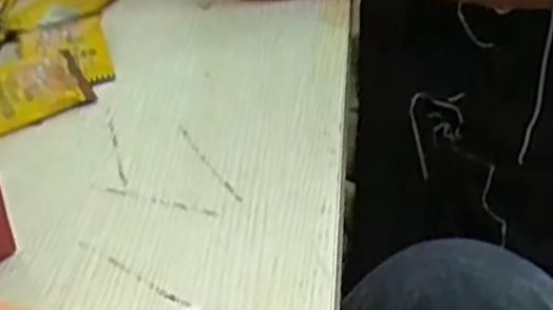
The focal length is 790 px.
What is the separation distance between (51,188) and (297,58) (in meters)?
0.20

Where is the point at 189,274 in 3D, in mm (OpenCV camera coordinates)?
(-44, 61, 403)

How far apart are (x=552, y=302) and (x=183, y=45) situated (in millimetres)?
337

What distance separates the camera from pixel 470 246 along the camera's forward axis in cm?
41.7

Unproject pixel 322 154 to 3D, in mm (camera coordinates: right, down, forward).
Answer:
(27, 0, 474)

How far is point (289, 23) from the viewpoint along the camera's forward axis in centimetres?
62.4

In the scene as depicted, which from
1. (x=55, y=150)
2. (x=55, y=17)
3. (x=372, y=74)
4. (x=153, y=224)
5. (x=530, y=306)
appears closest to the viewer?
(x=530, y=306)

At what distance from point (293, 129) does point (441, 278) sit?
5.79 inches

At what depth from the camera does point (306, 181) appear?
454 mm

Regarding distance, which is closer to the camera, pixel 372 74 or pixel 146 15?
pixel 146 15

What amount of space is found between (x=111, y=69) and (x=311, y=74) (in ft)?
0.50

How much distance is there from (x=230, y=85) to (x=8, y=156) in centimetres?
15.8

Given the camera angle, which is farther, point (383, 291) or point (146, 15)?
point (146, 15)

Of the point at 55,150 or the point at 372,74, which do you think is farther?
the point at 372,74

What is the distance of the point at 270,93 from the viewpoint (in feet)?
1.80

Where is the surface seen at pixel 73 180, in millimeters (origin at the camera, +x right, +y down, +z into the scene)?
(-125, 16, 484)

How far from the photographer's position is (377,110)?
776 mm

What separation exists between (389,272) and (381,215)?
365 millimetres

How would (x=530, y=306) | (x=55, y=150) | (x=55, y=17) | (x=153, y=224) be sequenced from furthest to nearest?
(x=55, y=17) > (x=55, y=150) > (x=153, y=224) > (x=530, y=306)

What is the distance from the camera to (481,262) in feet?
1.33

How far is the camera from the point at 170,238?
0.43 meters

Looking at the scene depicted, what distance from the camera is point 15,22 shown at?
2.178 feet

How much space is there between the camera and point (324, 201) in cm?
43.6
